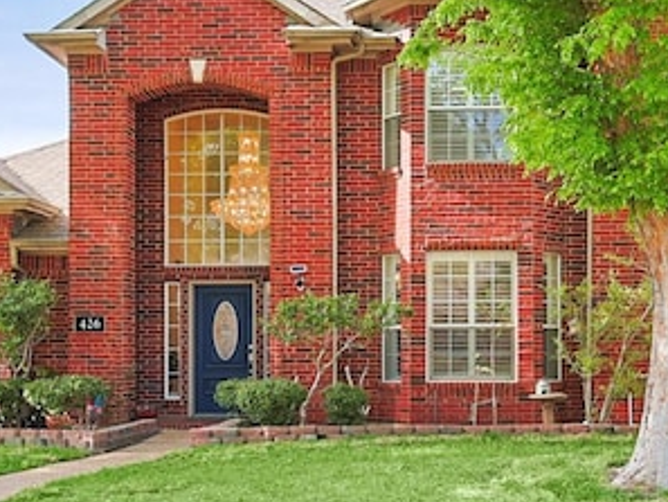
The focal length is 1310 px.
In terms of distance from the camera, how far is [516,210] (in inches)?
708

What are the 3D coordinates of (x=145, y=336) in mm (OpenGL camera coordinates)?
(-2893, -1304, -20251)

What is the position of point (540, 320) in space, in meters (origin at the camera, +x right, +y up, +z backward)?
(2.85, -0.96, -18.15)

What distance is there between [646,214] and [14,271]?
11248 mm

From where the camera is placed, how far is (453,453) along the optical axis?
568 inches

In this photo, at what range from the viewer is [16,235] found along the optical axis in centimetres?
2001

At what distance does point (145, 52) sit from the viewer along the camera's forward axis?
19.2 meters

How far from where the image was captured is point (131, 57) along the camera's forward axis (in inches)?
758

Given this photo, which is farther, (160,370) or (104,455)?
(160,370)

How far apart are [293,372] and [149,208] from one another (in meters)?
3.65

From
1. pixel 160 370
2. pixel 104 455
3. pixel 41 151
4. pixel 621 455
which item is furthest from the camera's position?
pixel 41 151

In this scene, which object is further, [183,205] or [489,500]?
[183,205]

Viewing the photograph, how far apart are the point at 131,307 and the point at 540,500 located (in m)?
9.96

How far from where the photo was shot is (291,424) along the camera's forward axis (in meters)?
17.9

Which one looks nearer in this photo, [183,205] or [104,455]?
[104,455]

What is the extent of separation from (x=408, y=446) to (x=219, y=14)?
23.8ft

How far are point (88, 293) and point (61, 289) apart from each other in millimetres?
1141

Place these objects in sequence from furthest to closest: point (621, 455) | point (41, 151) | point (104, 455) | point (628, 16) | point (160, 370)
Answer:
point (41, 151)
point (160, 370)
point (104, 455)
point (621, 455)
point (628, 16)

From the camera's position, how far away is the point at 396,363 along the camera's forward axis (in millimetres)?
18601

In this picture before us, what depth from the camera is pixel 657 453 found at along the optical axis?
11694 mm

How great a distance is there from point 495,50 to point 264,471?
4916 mm

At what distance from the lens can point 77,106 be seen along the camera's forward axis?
1933 cm

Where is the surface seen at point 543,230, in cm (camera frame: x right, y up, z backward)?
(288, 28, -1806)
